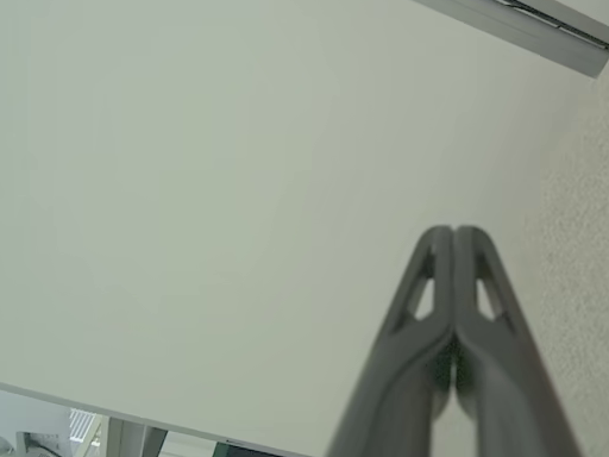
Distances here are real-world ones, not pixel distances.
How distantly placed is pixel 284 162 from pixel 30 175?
0.364m

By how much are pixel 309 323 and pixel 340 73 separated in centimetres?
45.9

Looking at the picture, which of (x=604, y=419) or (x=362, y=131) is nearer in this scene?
(x=604, y=419)

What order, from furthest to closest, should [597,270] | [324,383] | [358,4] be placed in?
[324,383] > [358,4] > [597,270]

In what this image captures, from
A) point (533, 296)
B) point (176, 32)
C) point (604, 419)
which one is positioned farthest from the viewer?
point (176, 32)

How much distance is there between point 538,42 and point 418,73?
15.1cm

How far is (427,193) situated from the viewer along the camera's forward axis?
803mm

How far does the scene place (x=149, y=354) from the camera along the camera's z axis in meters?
1.141

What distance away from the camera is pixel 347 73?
28.36 inches

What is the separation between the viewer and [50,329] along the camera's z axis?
3.745 feet

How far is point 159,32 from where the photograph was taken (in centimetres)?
74.6

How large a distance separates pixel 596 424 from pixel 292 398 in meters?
0.956

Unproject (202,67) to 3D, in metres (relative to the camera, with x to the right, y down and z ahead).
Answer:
(-0.120, -0.199, 0.760)

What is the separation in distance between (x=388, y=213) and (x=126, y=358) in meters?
0.592

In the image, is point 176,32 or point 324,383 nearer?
point 176,32

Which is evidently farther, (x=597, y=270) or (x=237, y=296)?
(x=237, y=296)

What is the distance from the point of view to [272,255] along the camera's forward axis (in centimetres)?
93.3

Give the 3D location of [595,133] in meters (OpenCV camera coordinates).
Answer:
(0.185, -0.062, 0.342)

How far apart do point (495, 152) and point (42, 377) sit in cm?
96.2

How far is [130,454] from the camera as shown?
1434 millimetres

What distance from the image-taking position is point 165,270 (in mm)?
999

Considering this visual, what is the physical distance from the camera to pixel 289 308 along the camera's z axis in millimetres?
1002

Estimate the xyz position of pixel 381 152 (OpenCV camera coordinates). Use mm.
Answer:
(101, -103, 780)
